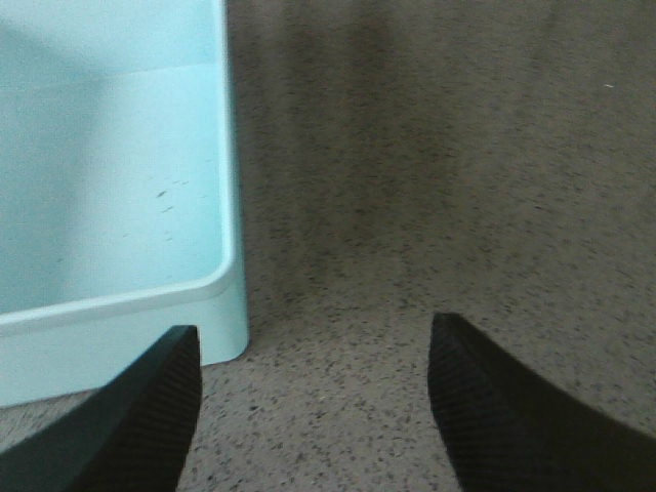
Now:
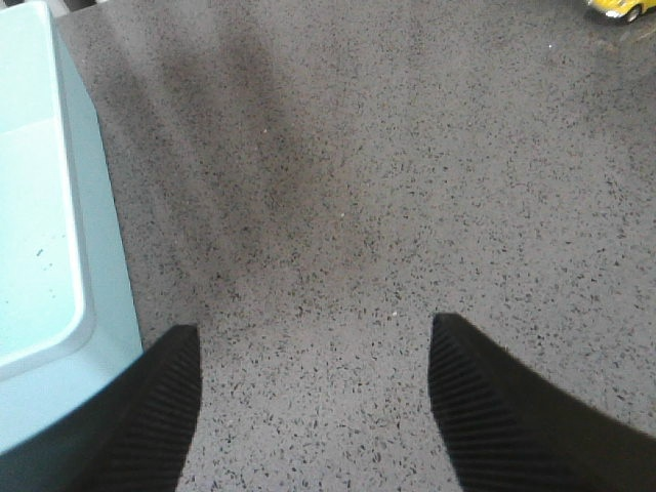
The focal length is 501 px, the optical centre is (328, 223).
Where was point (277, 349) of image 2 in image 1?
[376, 336]
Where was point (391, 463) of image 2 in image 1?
hidden
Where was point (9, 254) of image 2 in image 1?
[135, 188]
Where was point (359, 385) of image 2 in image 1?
hidden
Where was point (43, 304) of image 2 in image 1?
[161, 242]
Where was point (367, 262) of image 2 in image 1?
[481, 269]
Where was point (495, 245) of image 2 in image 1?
[621, 278]
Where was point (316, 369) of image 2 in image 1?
[414, 365]
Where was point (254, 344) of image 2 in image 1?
[354, 327]
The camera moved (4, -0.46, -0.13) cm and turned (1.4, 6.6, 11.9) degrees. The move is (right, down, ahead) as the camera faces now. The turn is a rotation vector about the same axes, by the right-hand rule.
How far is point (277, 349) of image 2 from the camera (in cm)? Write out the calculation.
Match in image 1: (376, 336)
Lens distortion: small
With the camera's turn undone = (376, 336) rotated by (-1.4, -6.6, -11.9) degrees = (342, 342)
Parallax in x = 342 − 277 = 65 px
Pixels from centre = 342 − 328 = 14 px
Depth = (focal length × move right − pixels from centre × move ahead) ÷ parallax = (501 × 4 − 14 × (-0.13)) ÷ 65 = (2004 − (-1.82)) ÷ 65 = 2005.82 ÷ 65 = 30.9 cm
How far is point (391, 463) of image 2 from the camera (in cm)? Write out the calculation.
Match in image 1: hidden, so can't triangulate
Estimated depth ≈ 26.4 cm
